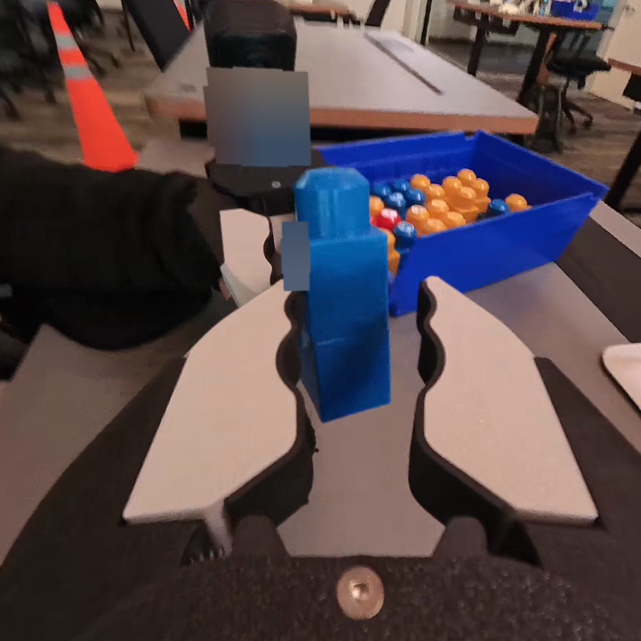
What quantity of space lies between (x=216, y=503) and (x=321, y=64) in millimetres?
1170

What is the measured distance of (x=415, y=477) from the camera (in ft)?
0.247

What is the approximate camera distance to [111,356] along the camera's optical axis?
0.356 metres

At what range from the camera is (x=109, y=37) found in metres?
4.716

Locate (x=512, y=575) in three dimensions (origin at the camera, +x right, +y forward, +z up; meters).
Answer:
(0.025, 0.049, -0.032)

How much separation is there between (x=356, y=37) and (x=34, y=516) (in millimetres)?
1708

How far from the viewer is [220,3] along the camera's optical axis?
0.654ft

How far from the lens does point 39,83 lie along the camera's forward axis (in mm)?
3244

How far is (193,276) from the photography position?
35.5 cm

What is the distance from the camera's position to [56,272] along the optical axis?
1.212 feet

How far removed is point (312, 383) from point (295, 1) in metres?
2.976

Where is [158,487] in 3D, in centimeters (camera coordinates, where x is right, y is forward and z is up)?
(-2.6, 6.9, -2.7)

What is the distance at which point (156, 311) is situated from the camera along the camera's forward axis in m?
0.377

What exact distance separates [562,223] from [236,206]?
374 mm

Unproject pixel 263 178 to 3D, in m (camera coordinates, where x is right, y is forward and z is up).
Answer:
(-0.033, 0.250, 0.088)

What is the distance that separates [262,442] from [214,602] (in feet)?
0.088

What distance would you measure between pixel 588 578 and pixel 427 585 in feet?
0.076

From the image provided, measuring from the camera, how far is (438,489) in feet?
0.231
